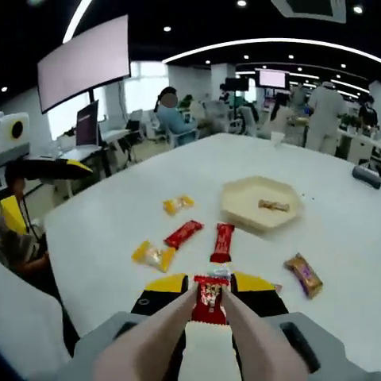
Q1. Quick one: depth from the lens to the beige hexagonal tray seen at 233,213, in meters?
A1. 0.337 m

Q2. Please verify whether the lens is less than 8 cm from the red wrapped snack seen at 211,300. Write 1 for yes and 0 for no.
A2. 0

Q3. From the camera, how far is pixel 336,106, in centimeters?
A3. 123.6 cm

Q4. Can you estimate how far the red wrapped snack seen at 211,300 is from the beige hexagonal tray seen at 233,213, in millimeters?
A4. 253 mm

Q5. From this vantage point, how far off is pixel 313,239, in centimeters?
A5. 27.4 cm

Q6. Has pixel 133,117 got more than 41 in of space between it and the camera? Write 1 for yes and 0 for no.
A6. 1

